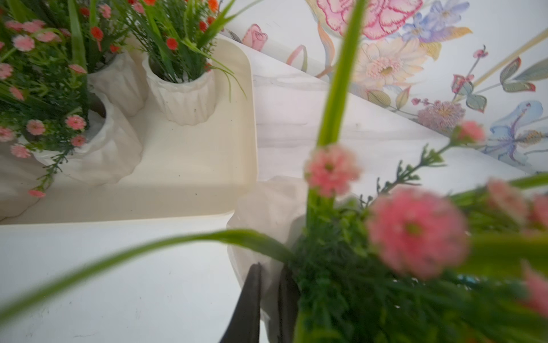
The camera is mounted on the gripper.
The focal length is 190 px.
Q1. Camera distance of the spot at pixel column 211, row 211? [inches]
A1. 10.9

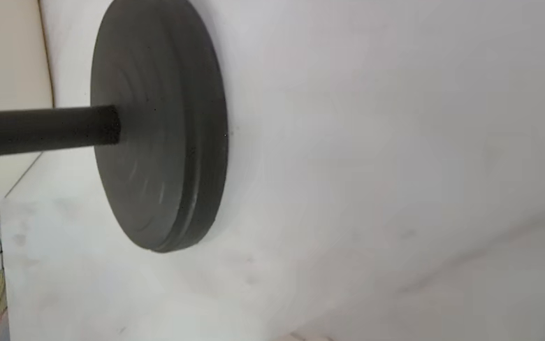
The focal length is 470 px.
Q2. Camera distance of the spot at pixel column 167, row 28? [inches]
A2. 7.1

